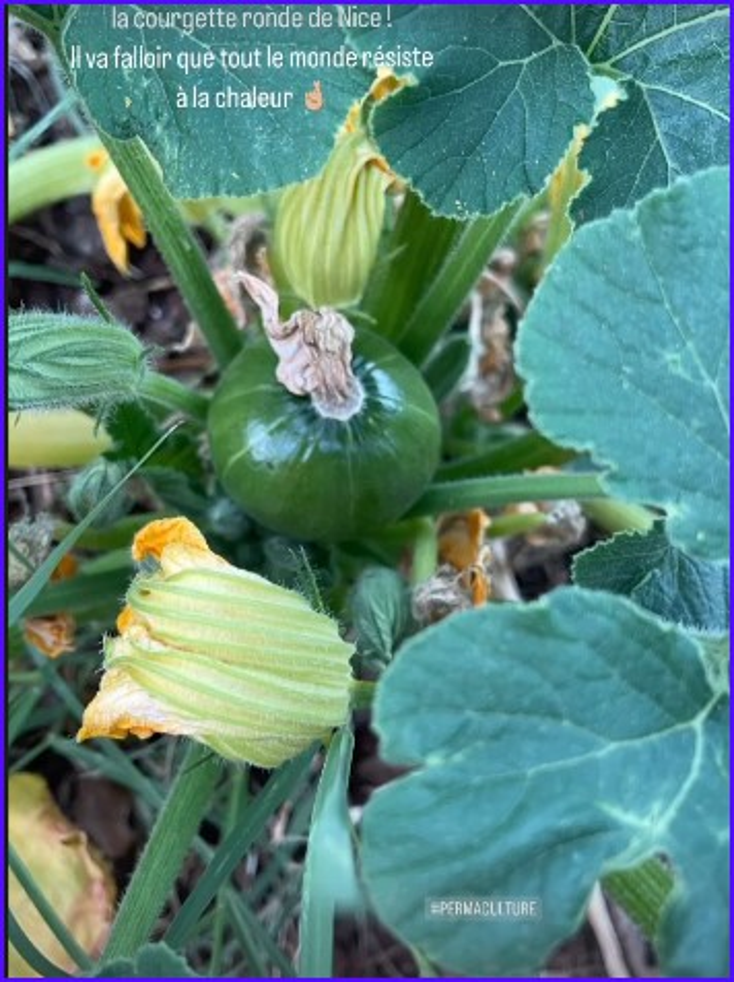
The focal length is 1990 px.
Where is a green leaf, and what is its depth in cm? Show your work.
Position in the image: (213, 128)
Edge pixels: (67, 58), (335, 128)
Size in pixels = √((335 − 67)² + (128 − 58)²) = 277 px
True size ≈ 9.1 cm
Distance = focal length × true size ÷ size in pixels = 1990 × 9.1 ÷ 277 = 65.4 cm
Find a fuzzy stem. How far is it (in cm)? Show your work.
Position in the image: (176, 246)
Edge pixels: (110, 137), (231, 357)
Size in pixels = √((231 − 110)² + (357 − 137)²) = 251 px
True size ≈ 9.4 cm
Distance = focal length × true size ÷ size in pixels = 1990 × 9.4 ÷ 251 = 74.5 cm
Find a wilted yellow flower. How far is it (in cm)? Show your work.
Position in the image: (217, 657)
Edge pixels: (122, 611), (345, 716)
Size in pixels = √((345 − 122)² + (716 − 611)²) = 246 px
True size ≈ 7.6 cm
Distance = focal length × true size ÷ size in pixels = 1990 × 7.6 ÷ 246 = 61.5 cm
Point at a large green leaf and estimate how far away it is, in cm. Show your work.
Position in the image: (479, 104)
Edge pixels: (473, 213), (485, 7)
Size in pixels = √((485 − 473)² + (213 − 7)²) = 206 px
True size ≈ 6.8 cm
Distance = focal length × true size ÷ size in pixels = 1990 × 6.8 ÷ 206 = 65.7 cm
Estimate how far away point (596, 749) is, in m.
0.549
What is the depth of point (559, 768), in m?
0.545
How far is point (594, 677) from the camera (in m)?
0.555
